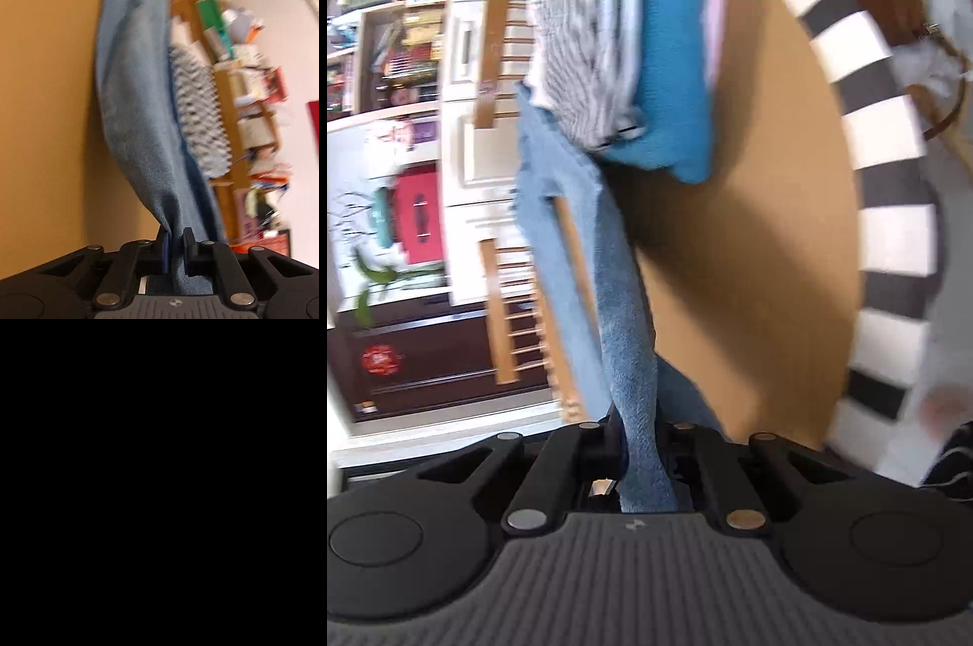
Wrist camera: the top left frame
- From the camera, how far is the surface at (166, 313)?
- 0.055m from the camera.
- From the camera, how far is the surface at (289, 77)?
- 1.165m from the camera.
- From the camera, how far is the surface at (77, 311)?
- 0.052m from the camera.
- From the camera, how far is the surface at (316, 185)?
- 1.059m from the camera.
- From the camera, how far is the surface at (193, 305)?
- 0.058m from the camera.
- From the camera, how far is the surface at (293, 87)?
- 1.151m from the camera.
